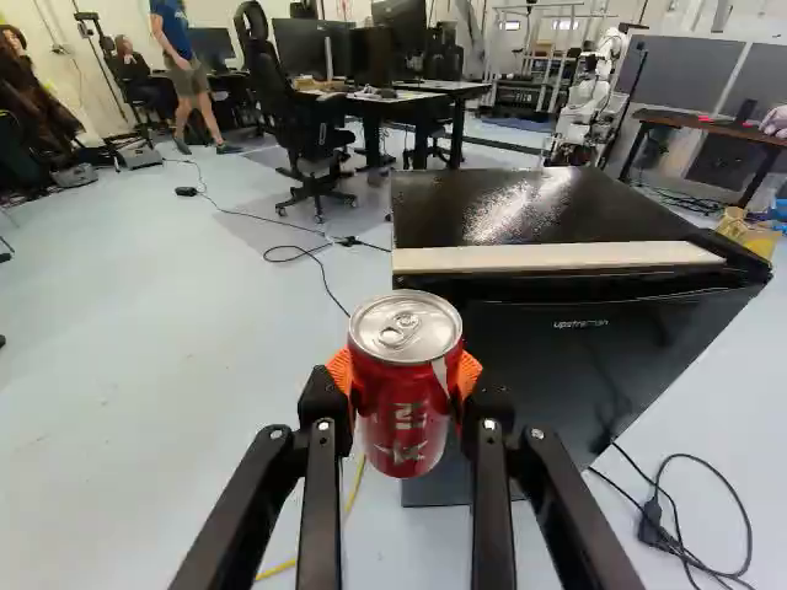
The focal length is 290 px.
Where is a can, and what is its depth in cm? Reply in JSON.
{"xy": [395, 433], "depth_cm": 16.9}
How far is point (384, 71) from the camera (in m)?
1.877
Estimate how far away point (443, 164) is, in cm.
331.2
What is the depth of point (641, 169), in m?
2.868
